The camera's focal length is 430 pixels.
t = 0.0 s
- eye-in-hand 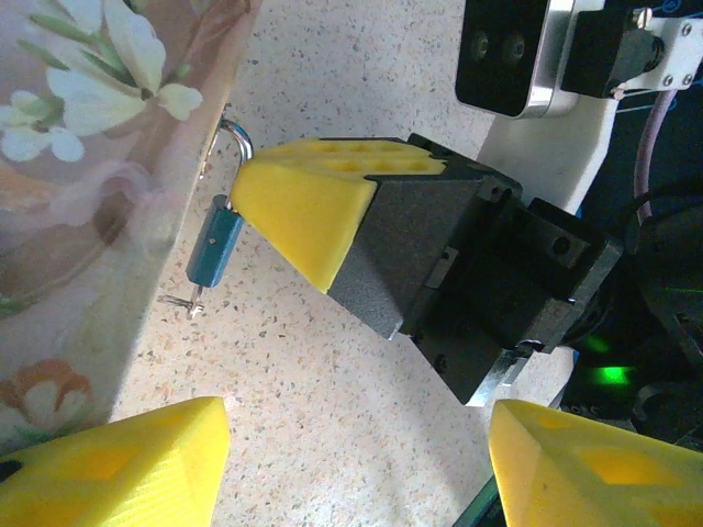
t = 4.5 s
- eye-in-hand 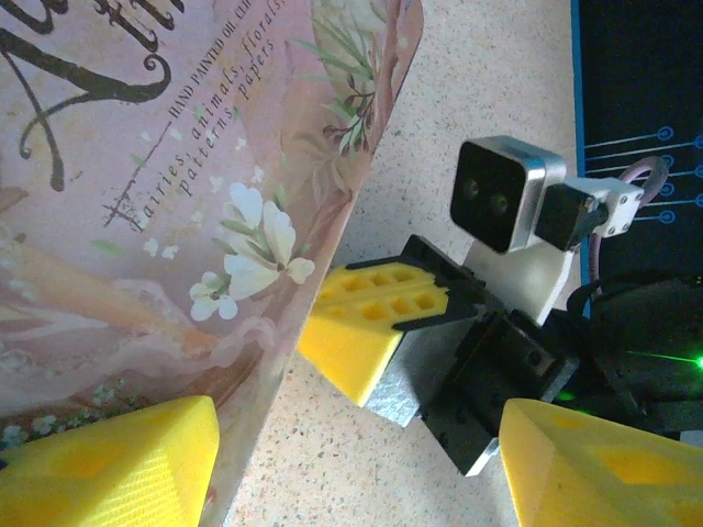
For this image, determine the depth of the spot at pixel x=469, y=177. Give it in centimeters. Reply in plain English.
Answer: The range from the camera to the spot at pixel x=469, y=177 is 18.6 centimetres.
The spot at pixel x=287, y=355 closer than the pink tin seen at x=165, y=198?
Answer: No
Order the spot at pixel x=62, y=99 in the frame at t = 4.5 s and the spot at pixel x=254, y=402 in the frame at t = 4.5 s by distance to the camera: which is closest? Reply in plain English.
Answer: Of the spot at pixel x=254, y=402 in the frame at t = 4.5 s and the spot at pixel x=62, y=99 in the frame at t = 4.5 s, the one nearer the lens is the spot at pixel x=62, y=99 in the frame at t = 4.5 s.
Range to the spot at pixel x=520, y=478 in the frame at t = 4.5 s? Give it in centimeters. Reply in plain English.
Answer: Seen from the camera, the spot at pixel x=520, y=478 in the frame at t = 4.5 s lies at a depth of 8.3 centimetres.
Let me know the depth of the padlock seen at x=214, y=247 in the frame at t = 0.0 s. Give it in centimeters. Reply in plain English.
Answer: Relative to the camera, the padlock seen at x=214, y=247 in the frame at t = 0.0 s sits at a depth of 13.6 centimetres.
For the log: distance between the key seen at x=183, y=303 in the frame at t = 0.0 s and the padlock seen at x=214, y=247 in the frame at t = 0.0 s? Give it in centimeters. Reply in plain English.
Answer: The key seen at x=183, y=303 in the frame at t = 0.0 s and the padlock seen at x=214, y=247 in the frame at t = 0.0 s are 5.7 centimetres apart.
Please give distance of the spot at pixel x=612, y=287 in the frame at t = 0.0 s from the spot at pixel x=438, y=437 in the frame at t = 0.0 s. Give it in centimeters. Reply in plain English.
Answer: From the spot at pixel x=612, y=287 in the frame at t = 0.0 s to the spot at pixel x=438, y=437 in the frame at t = 0.0 s it is 21.0 centimetres.
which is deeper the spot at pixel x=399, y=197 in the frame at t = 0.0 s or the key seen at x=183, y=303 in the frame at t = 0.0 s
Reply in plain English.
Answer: Between the spot at pixel x=399, y=197 in the frame at t = 0.0 s and the key seen at x=183, y=303 in the frame at t = 0.0 s, the object deeper in the scene is the key seen at x=183, y=303 in the frame at t = 0.0 s.
